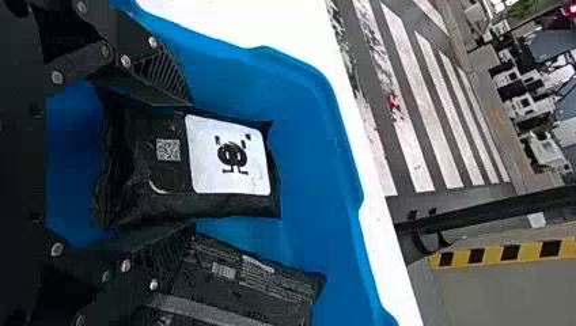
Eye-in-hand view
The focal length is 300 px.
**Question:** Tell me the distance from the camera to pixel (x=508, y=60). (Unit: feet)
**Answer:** The scene depth at pixel (x=508, y=60) is 18.8 feet.

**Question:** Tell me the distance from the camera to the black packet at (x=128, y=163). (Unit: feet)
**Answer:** The scene depth at the black packet at (x=128, y=163) is 0.5 feet.

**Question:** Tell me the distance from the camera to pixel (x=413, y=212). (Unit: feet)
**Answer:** The scene depth at pixel (x=413, y=212) is 7.1 feet.

